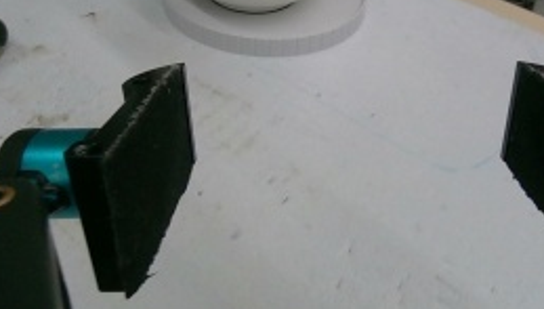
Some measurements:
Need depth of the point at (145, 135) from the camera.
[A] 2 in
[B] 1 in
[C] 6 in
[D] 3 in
[D]

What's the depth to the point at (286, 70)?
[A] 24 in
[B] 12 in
[B]

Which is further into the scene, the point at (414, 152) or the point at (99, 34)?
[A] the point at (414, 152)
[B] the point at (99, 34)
[B]

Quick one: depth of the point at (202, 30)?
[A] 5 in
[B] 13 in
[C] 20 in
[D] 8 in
[B]

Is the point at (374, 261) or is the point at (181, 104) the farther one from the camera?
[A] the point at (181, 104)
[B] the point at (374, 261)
[B]

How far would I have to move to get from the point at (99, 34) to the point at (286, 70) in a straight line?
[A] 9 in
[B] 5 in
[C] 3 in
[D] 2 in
[B]

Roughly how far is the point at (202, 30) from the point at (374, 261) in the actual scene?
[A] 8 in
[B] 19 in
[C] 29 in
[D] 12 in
[A]

